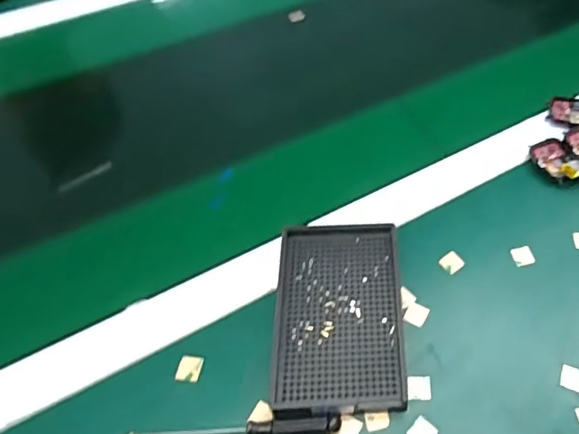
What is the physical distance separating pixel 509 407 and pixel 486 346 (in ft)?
0.145

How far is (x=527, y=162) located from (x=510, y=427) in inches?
9.08

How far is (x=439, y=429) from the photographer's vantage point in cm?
35.4

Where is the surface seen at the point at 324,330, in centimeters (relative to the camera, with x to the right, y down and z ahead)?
(3.0, 8.0, 39.0)

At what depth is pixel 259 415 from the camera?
0.376 metres

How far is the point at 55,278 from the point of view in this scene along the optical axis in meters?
0.480

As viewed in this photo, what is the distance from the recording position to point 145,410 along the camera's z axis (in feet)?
1.294

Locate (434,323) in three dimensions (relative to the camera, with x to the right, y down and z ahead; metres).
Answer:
(0.113, 0.080, 0.395)

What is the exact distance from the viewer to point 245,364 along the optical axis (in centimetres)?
40.0

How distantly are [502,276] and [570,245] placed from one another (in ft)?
0.222

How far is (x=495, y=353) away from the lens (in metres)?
0.376

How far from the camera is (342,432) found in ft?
1.195

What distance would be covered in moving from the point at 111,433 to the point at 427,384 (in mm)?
209

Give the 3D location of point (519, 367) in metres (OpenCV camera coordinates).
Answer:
(0.168, 0.109, 0.367)

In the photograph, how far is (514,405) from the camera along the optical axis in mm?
354

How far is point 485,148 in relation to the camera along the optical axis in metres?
0.478
